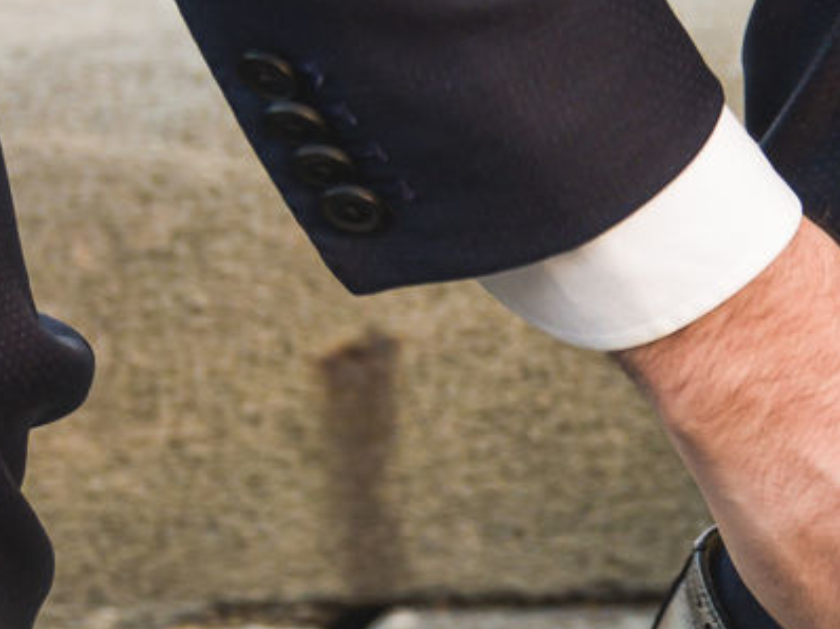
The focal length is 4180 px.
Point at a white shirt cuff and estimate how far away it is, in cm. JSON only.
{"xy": [663, 250], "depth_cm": 95.8}
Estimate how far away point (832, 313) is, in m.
0.984
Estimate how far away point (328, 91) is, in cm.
94.2
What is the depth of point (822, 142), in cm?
116.1
